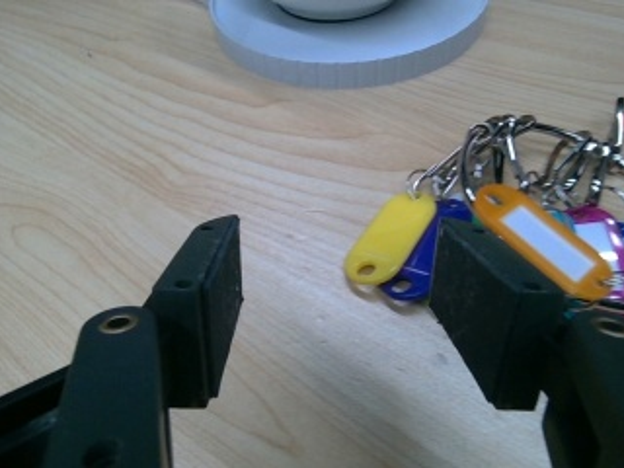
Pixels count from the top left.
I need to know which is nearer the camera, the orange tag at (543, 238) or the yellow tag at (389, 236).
orange tag
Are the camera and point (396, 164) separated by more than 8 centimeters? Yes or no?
yes
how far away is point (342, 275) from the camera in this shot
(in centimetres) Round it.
16
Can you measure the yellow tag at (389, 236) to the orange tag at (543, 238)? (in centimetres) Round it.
5
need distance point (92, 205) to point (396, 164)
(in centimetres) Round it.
14
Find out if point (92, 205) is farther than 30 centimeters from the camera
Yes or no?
no
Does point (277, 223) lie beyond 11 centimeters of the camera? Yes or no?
yes
